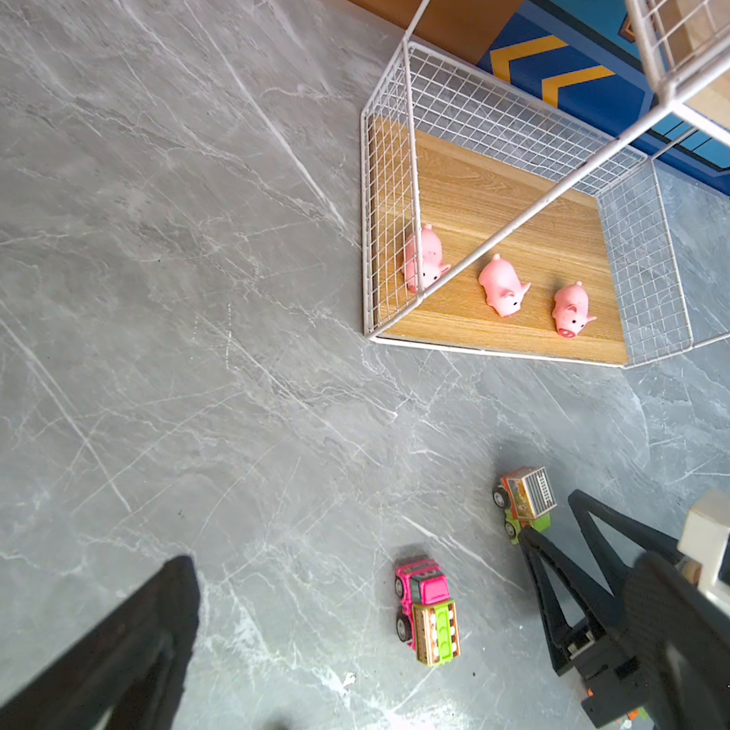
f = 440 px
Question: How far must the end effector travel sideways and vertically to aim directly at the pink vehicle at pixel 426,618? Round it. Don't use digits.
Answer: One centimetre right; eighteen centimetres down.

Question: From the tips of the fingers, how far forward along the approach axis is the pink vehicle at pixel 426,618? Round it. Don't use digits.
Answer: Ten centimetres.

